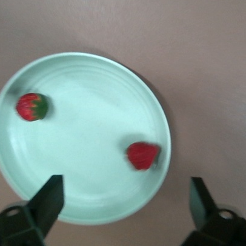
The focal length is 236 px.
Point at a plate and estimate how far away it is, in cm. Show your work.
Position in the image: (85, 137)
Edges: (1, 90), (161, 184)
Span in the image = sqrt((161 - 1)**2 + (184 - 90)**2) = 186 px
Real span ~ 20.1 cm
Distance from the camera = focal length * real span / span in the image = 236 * 20.1 / 186 = 25.5 cm
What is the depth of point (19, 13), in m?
0.256
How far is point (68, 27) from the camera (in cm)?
25.6
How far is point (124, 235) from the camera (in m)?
0.310
